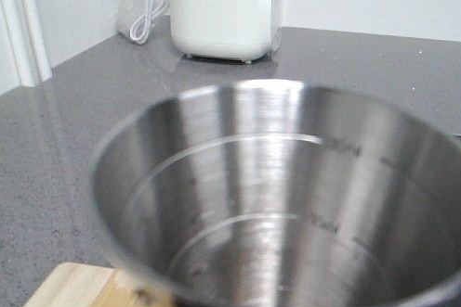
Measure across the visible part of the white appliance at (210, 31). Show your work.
Real size ~ 21.7 cm
Endpoints: (171, 31), (279, 31)
Apparent size = 279 - 171 = 108 px
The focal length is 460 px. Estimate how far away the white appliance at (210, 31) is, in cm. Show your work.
Distance = focal length * real size / apparent size = 460 * 21.7 / 108 = 92.4 cm
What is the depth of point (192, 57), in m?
0.935
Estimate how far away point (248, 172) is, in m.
0.113
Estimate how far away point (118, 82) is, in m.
0.792
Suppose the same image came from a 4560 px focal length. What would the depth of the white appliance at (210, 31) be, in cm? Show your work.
Distance = focal length * real size / apparent size = 4560 * 21.7 / 108 = 916.2 cm
